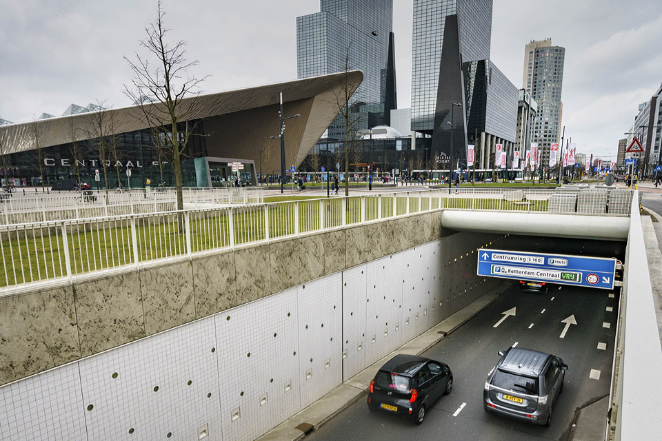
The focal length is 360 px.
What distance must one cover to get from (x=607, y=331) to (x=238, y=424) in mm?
18251

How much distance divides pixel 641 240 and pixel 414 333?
39.5 feet

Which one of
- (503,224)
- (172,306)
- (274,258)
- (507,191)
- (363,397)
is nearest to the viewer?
(172,306)

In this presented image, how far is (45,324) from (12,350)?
52 cm

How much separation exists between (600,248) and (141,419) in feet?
106

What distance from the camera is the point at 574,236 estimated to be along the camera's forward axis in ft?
54.8

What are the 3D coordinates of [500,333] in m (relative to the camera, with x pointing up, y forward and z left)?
(-5.64, 18.08, -8.50)

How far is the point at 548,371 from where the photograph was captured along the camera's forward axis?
11.3 m

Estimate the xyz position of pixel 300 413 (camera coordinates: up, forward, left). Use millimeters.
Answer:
(-6149, 11531, 979)

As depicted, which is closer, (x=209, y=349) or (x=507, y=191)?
(x=209, y=349)

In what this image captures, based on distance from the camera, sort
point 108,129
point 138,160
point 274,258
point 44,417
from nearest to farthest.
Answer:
1. point 44,417
2. point 274,258
3. point 108,129
4. point 138,160

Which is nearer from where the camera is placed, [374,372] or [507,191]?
[374,372]

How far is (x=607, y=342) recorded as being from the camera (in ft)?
54.3

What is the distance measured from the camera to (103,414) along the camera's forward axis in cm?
680

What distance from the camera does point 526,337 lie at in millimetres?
17219

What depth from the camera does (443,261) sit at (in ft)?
64.5

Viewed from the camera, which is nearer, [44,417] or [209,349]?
[44,417]

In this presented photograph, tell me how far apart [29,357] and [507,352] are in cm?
1295

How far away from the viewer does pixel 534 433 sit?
10.5 metres

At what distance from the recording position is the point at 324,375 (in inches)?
489

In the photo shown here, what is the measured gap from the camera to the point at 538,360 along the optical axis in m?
11.6

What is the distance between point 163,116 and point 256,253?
46783 millimetres

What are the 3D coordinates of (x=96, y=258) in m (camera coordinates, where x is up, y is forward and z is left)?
(-0.83, 7.95, 5.15)
